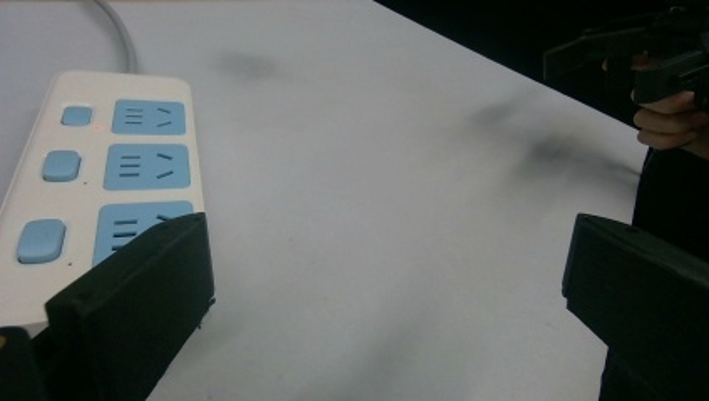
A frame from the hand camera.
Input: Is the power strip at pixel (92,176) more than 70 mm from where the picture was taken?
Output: Yep
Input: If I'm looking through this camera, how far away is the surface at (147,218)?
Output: It's about 146 mm away.
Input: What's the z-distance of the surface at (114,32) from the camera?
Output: Looks like 310 mm.
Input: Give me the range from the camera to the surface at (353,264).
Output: Roughly 193 mm from the viewpoint.
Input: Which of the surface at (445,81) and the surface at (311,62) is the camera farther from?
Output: The surface at (445,81) is the more distant one.
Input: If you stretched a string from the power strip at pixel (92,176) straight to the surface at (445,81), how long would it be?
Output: About 386 mm.
